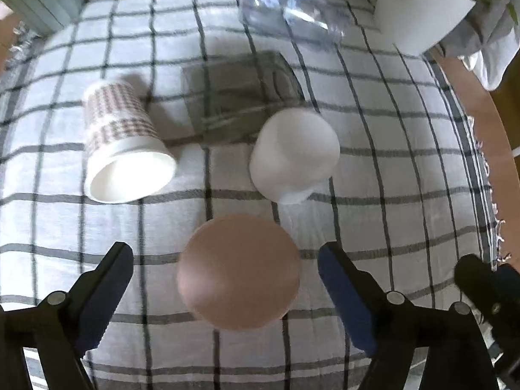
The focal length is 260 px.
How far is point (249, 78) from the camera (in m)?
0.271
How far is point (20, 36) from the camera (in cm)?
29.4
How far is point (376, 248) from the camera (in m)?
0.218
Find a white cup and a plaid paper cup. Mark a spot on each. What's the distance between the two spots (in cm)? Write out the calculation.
White cup: at (296, 153), depth ~ 17.6 cm
Plaid paper cup: at (122, 168), depth ~ 21.0 cm
Difference across the image ~ 13.6 cm
Depth difference = 21.0 - 17.6 = 3.4 cm
Distance = sqrt(difference across the image**2 + depth difference**2) = sqrt(13.6**2 + 3.4**2) = 14.0 cm
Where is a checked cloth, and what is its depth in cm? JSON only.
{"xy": [404, 201], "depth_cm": 23.4}
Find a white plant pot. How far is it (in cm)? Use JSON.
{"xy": [416, 14], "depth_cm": 24.0}
